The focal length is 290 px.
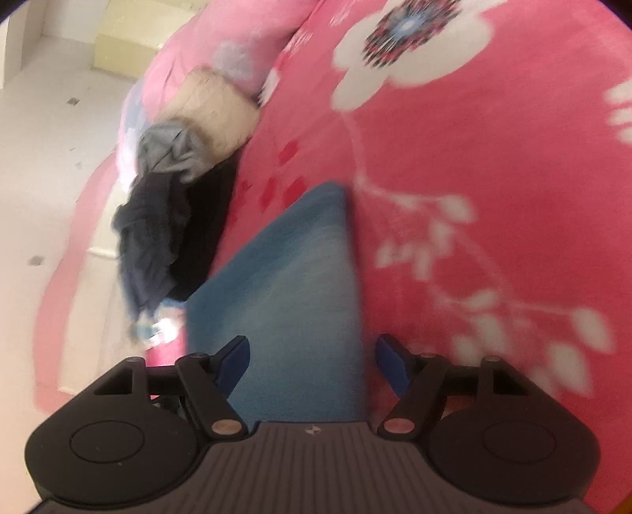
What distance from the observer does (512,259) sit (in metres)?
0.11

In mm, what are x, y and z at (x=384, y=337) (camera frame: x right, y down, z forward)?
(31, 32, 140)

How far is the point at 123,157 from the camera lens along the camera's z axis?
2.561 feet

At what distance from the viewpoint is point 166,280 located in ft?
1.67

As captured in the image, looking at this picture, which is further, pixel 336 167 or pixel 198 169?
pixel 198 169

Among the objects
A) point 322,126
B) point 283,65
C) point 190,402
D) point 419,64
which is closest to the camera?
point 190,402

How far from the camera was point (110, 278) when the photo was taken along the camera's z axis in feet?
3.75

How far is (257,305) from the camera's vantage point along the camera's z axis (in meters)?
0.21

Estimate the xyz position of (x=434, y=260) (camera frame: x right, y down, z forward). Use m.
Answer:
(0.058, -0.007, 0.142)

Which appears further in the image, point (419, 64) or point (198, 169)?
point (198, 169)

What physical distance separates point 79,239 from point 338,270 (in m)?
1.58

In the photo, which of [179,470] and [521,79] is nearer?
[179,470]

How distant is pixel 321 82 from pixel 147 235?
409mm

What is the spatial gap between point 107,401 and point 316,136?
32.8 cm

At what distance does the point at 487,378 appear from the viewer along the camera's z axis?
7.0 centimetres

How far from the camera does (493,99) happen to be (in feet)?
0.41

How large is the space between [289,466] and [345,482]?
1.0 centimetres

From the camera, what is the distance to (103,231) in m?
1.20

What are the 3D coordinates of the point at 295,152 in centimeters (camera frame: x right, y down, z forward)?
(-3.4, -15.8, 35.5)

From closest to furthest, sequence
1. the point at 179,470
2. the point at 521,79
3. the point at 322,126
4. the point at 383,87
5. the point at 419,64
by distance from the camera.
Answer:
the point at 179,470
the point at 521,79
the point at 419,64
the point at 383,87
the point at 322,126

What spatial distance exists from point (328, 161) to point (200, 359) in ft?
0.78

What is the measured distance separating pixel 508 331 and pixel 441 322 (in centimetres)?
3.5

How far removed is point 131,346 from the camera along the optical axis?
107.5 centimetres
